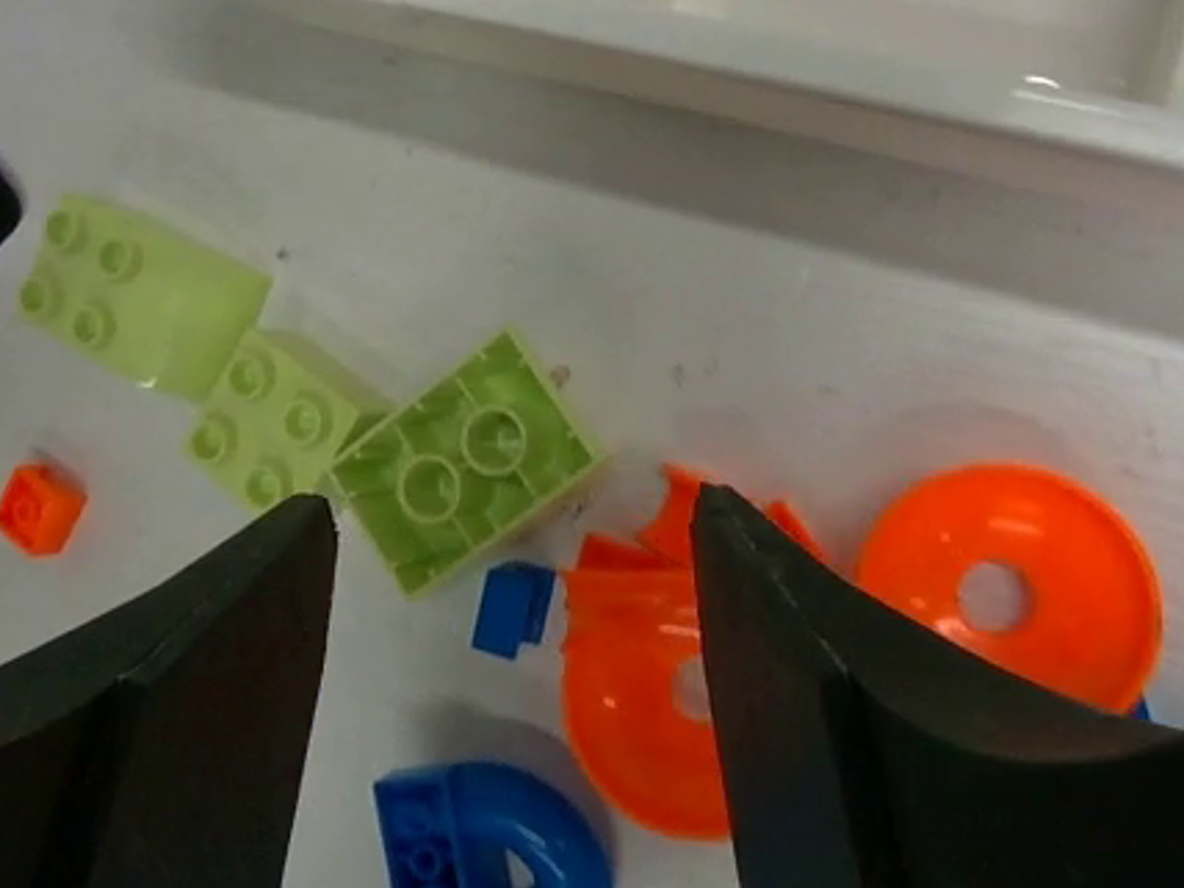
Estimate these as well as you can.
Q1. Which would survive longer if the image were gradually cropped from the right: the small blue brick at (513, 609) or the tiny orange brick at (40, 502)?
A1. The tiny orange brick

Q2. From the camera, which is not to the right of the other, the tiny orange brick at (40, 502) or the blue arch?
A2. The tiny orange brick

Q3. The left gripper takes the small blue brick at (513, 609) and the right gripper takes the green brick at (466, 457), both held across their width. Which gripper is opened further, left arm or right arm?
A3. Right arm

